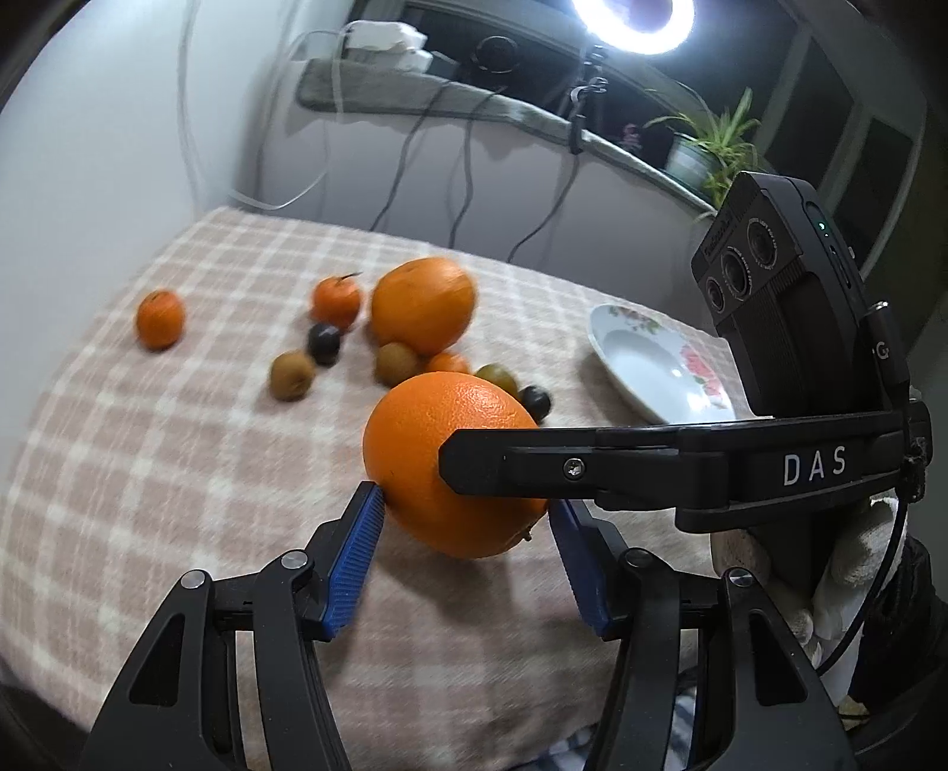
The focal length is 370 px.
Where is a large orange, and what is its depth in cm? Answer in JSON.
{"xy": [422, 303], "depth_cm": 21.4}
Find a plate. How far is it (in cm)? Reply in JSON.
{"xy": [650, 362], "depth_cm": 34.6}
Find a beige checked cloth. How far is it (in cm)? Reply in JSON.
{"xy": [492, 624], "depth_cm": 14.0}
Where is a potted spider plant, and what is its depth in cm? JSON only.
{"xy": [705, 159], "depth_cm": 48.8}
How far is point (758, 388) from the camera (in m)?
0.112
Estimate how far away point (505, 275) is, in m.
0.385
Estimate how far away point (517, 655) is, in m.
0.132
